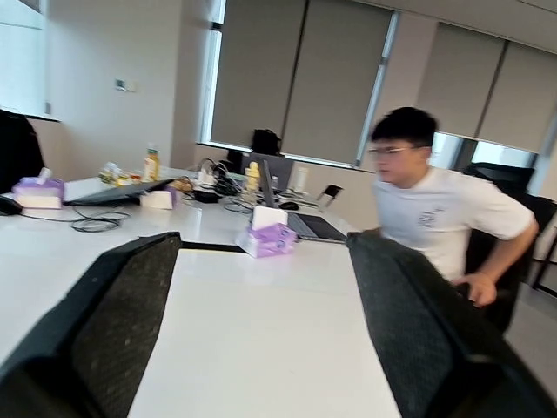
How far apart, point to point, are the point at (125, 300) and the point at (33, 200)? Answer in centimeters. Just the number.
82.5
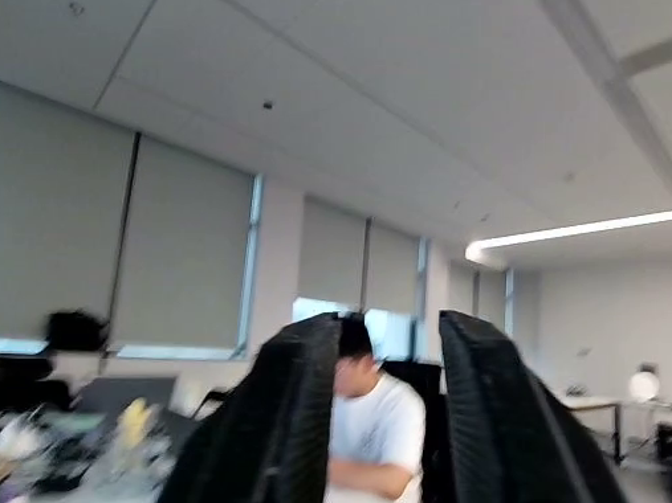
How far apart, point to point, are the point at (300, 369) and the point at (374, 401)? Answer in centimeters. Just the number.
126.5
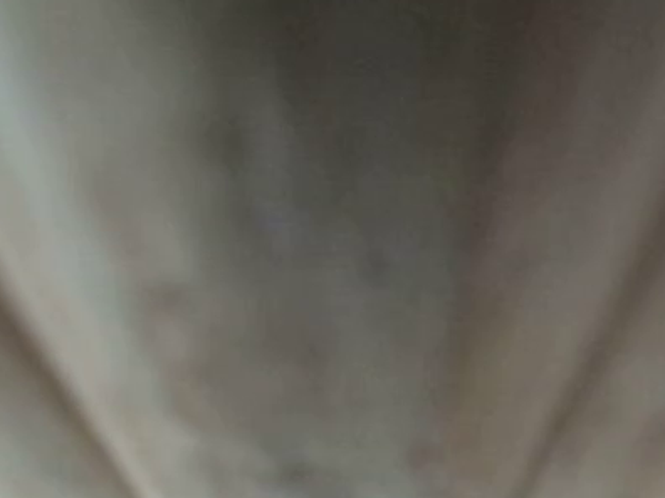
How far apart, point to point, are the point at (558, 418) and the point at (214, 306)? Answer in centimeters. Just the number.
5.5
